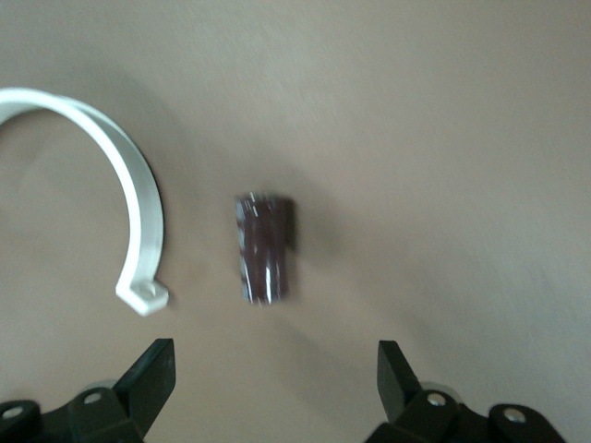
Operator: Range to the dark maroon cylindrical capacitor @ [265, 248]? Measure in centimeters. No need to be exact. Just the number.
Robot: 20
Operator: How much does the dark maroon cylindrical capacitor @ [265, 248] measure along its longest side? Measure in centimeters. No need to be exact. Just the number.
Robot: 6
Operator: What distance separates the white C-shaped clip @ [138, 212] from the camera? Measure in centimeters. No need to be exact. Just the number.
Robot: 22
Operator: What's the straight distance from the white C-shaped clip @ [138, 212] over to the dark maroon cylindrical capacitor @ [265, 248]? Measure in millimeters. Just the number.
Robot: 81
